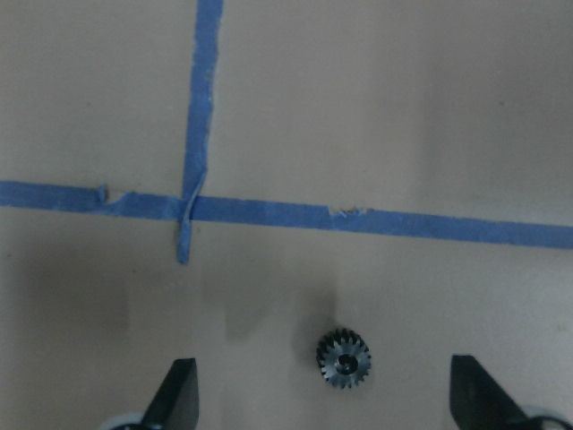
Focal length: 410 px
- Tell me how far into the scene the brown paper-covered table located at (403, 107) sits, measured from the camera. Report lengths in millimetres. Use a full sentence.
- The brown paper-covered table located at (403, 107) appears at a camera distance of 160 millimetres.
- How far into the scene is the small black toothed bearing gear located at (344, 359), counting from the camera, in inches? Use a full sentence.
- From the viewpoint of this photo, the small black toothed bearing gear located at (344, 359) is 6.5 inches away.
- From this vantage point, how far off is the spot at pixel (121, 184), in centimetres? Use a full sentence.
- The distance between the lens and the spot at pixel (121, 184) is 15.5 centimetres.
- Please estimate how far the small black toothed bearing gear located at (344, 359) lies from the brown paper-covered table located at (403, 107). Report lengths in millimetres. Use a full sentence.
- The 3D distance between the small black toothed bearing gear located at (344, 359) and the brown paper-covered table located at (403, 107) comes to 102 millimetres.
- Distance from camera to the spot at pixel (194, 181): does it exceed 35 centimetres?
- No.
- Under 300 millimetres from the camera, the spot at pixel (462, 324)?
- Yes.
